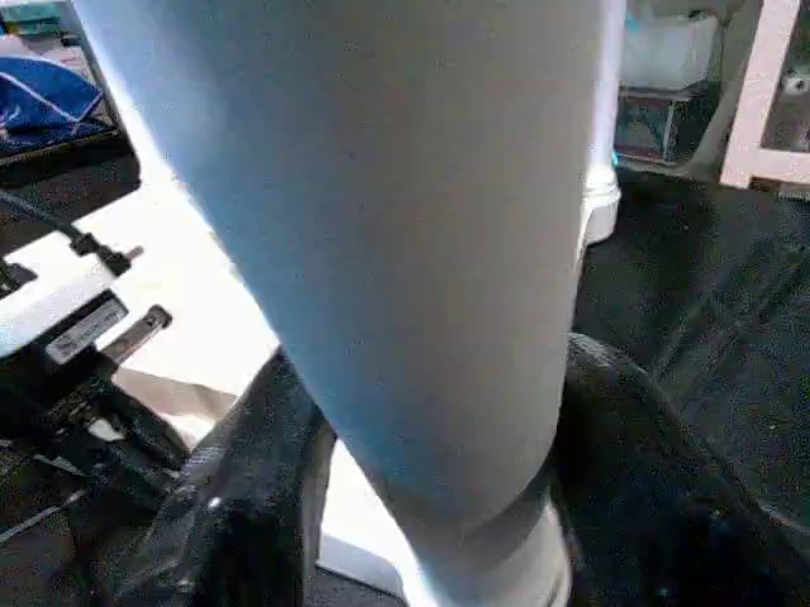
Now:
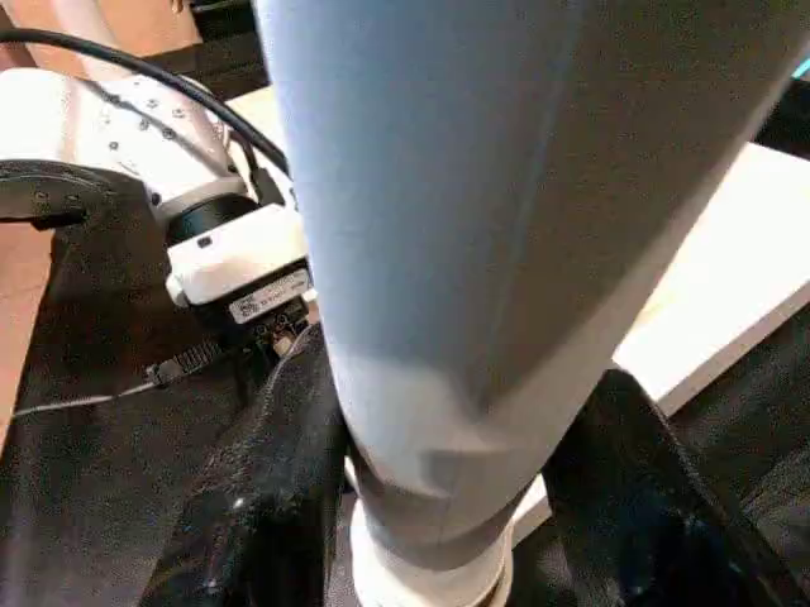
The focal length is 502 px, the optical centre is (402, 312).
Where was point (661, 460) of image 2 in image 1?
on the gripper
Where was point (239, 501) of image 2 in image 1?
on the gripper
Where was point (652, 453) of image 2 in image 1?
on the gripper
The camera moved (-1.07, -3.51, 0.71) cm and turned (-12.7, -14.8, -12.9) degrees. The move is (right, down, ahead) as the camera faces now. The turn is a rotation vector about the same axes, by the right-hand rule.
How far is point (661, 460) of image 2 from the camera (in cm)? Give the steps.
Match in image 1: it moves with the camera, so can't triangulate
Depth ≈ 6.8 cm
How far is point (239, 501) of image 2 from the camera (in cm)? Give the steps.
Match in image 1: it moves with the camera, so can't triangulate
Depth ≈ 5.7 cm
